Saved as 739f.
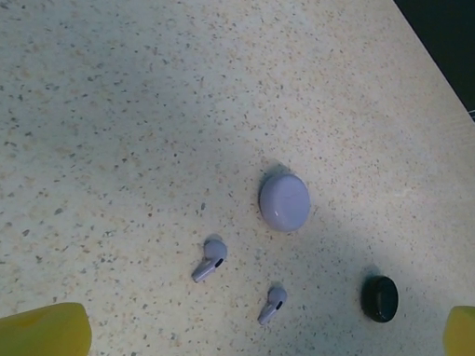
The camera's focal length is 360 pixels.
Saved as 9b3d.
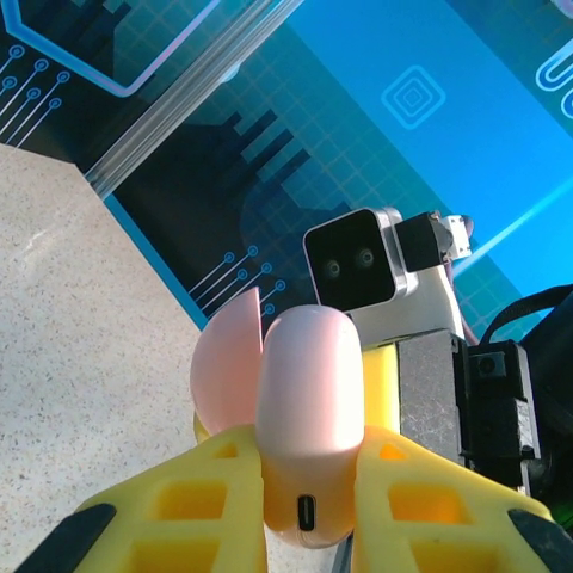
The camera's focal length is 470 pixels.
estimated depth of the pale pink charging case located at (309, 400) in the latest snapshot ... 7.9 centimetres
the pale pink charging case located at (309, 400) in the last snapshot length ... 4.4 centimetres
